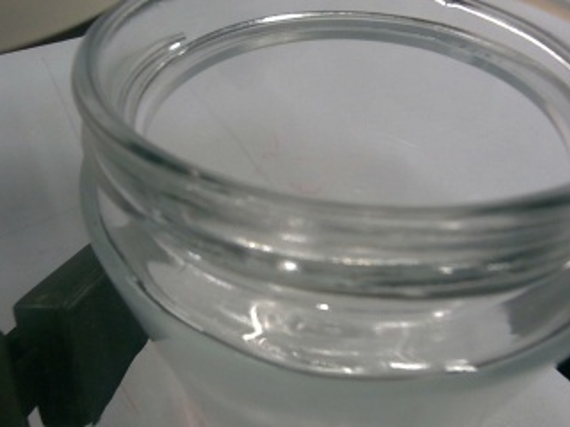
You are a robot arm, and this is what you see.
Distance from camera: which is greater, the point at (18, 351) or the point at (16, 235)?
The point at (16, 235)
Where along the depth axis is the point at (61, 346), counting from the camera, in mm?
60 millimetres
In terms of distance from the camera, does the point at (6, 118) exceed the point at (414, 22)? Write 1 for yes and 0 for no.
1
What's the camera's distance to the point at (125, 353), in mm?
77 millimetres
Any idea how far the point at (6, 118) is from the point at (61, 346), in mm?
328 millimetres
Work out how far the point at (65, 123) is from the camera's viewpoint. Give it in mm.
305 millimetres
